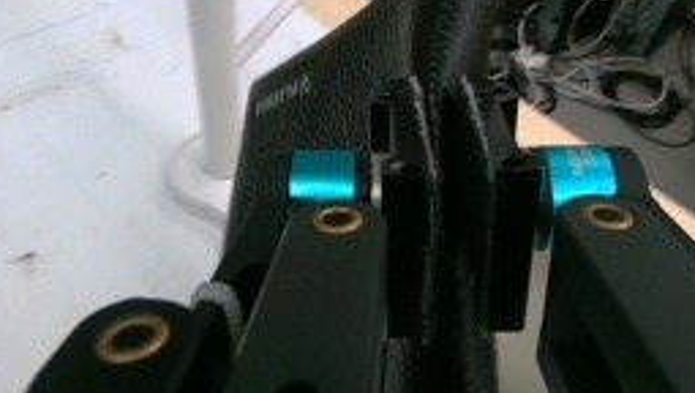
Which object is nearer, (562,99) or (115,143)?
(115,143)

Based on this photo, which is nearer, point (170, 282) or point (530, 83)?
point (170, 282)

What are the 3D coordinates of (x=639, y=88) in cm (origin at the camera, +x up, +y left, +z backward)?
(28.0, -76.0, -147.8)

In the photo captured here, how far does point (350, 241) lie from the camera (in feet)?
0.23

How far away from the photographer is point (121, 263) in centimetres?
30.4

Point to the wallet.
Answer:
(412, 107)

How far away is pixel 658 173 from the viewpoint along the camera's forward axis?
1.29 m

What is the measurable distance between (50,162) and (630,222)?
0.34 m

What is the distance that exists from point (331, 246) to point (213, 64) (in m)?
0.22

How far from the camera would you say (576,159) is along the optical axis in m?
0.09

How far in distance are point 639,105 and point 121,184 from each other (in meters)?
1.41

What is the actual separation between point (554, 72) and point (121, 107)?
1336mm

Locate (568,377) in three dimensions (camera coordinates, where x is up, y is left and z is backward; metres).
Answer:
(-0.023, -0.028, -0.075)

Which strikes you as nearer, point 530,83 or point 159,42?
point 159,42

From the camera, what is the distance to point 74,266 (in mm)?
301

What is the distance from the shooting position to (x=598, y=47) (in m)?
1.55

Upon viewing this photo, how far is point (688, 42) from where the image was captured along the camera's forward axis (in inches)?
64.76

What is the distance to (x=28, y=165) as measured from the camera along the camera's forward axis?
1.113ft
